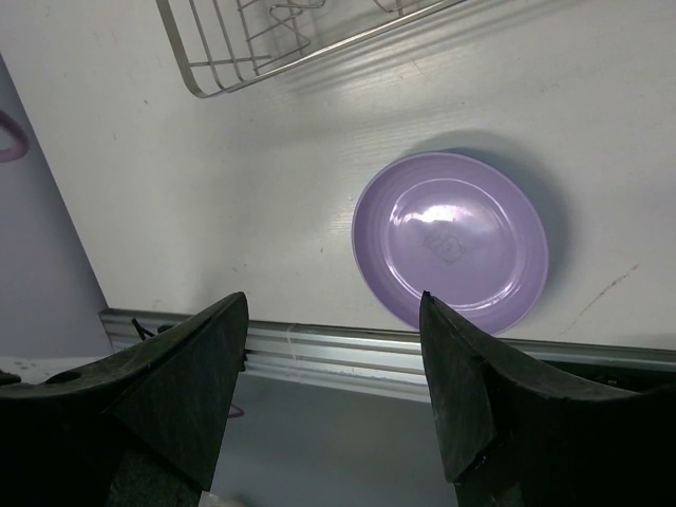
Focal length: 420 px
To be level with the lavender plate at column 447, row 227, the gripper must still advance 216 millimeters.
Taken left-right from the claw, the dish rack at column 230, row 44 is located 128 millimeters to the left.
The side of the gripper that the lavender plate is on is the right.
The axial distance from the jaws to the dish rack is 394 millimeters.
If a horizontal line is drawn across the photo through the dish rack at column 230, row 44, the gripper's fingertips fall below it.
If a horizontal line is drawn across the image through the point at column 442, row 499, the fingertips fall above it.
